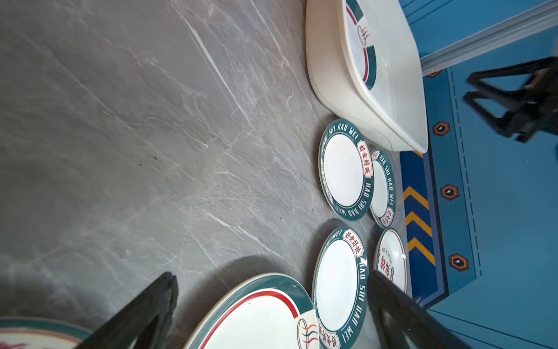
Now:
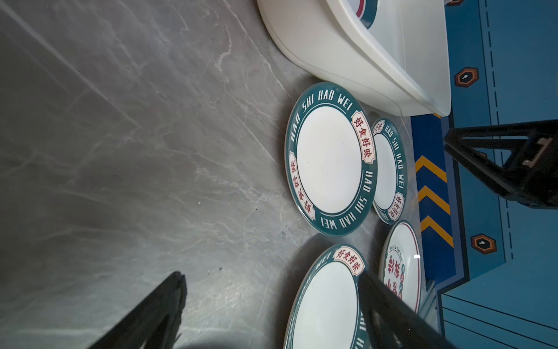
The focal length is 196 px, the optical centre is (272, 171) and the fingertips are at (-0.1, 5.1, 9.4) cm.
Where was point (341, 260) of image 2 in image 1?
[347, 241]
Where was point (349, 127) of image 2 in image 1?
[355, 150]
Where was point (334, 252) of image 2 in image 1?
[344, 232]
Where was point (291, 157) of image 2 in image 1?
[321, 161]
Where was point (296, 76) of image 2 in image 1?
[324, 113]
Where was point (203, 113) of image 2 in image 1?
[278, 127]
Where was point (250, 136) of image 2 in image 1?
[299, 144]
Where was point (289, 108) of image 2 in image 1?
[321, 132]
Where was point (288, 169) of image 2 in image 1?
[320, 169]
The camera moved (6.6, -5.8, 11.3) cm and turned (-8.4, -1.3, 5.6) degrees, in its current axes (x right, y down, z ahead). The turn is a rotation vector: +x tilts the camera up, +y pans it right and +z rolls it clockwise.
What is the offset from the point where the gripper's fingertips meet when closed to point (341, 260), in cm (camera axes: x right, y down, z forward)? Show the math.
In image 1: (347, 241)
Lens distortion: small
Corrected for the turn = (347, 241) rotated by (8.4, 1.3, -5.6) degrees = (354, 203)
Disparity in y = 203 - 260 = -57 px
Pixels from centre = 203 - 171 = 32 px
Depth = (focal length * move down - pixels from centre * move ahead) / disparity = (196 * (-5.8) - 32 * 11.3) / (-57) = (-1136.8 - 361.6) / (-57) = -1498.4 / (-57) = 26.3 cm
Right of the camera ~ 9.4 cm
Down from the camera ~ 11.2 cm
From the fingertips = (right, down, depth) - fingertips = (9.4, 11.2, 26.3) - (-0.1, 5.1, 9.4) = (9.5, 6.1, 16.9) cm
Between the fingers? no
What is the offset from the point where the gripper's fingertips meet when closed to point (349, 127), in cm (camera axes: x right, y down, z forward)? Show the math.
In image 1: (355, 150)
Lens distortion: small, but non-square pixels can throw off triangulation
Depth ~ 29.1 cm
Right of the camera ~ 11.5 cm
Down from the camera ~ -6.1 cm
From the fingertips = (right, down, depth) - fingertips = (11.5, -6.1, 29.1) - (-0.1, 5.1, 9.4) = (11.6, -11.2, 19.7) cm
Between the fingers? no
